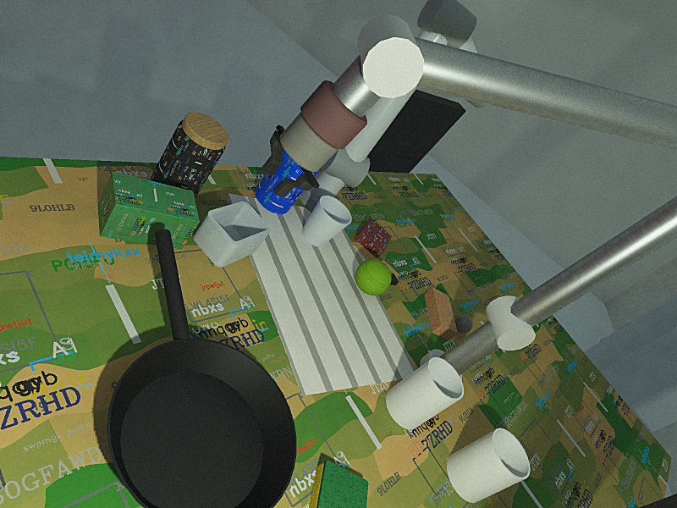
Input: How far away from the viewer does the ball @ 464,323 sit?
Output: Maybe 1.140 m.
Input: How far away from the viewer does the jar @ 191,152 sit?
Output: Maybe 0.794 m.
Input: How far away from the viewer does the box @ 145,211 sit?
Output: Maybe 0.715 m.
Input: How far away from the viewer does the mug @ 485,466 sit?
Output: Maybe 0.789 m.
Input: How far away from the viewer does the surface at 90,61 sit?
Output: Maybe 2.214 m.
